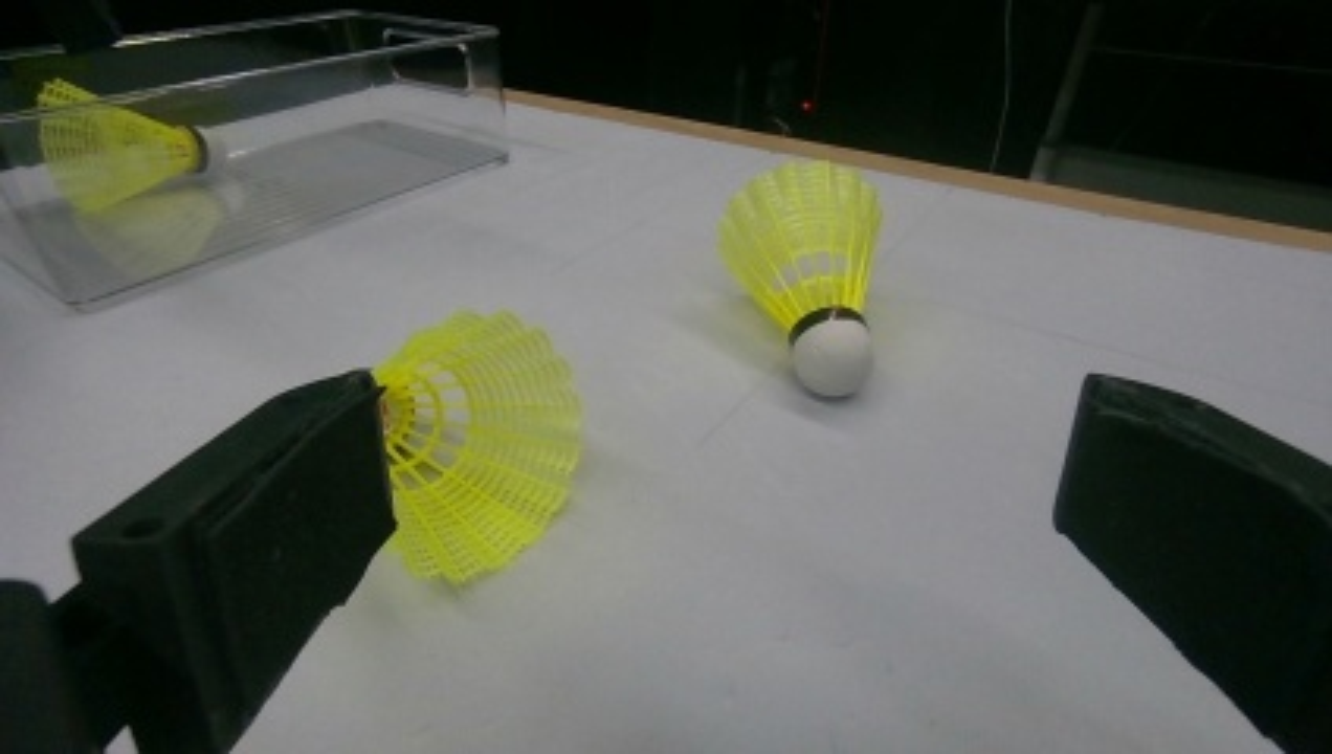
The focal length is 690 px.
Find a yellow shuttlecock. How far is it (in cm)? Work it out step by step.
Location: (796, 234)
Endpoints: (733, 272), (868, 281)
Apparent size = √((868 − 733)² + (281 − 272)²) = 135 px
Physical size ≈ 5.0 cm
Depth = focal length × physical size ÷ apparent size = 690 × 5.0 ÷ 135 = 25.6 cm
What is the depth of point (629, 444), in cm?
21.5
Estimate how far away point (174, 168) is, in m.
0.286
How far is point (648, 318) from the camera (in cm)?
27.9
